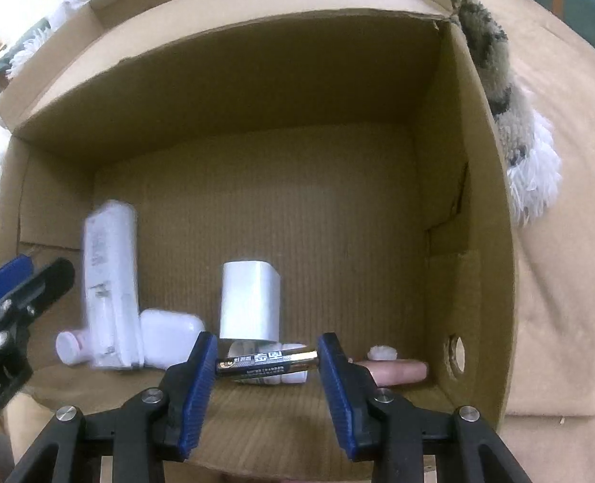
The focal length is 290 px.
Find the distance between the spot at (423, 74) and the camera. Answer in centimeters. Leave out the unit.
12.6
Say whether the point located at (111, 284) sits closer to the lens than the white charger located at (251, 302) does. Write 1 for yes and 0 for no.
0
Which has the larger depth value, the spot at (166, 421) or the spot at (311, 261)?
spot at (311, 261)
Range to the battery located at (271, 362), in centimeters? Leave out the unit.
11.8
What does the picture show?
A gripper with blue-padded fingers holds a battery over an open cardboard box containing several white items and a pinkish object.
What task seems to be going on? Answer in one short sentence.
The gripper seems to be picking a battery from a box or placing it there.
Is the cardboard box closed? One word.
No
